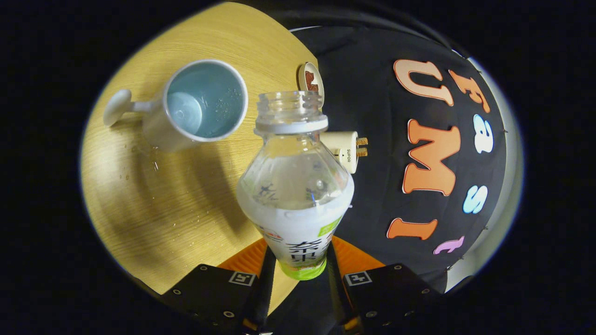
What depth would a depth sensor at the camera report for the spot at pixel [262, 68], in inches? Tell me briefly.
Looks like 12 inches.
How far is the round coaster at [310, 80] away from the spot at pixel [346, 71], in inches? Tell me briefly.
Somewhere around 11 inches.
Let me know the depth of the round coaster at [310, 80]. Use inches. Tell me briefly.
19 inches, roughly.
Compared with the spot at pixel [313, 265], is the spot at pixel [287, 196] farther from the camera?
No.
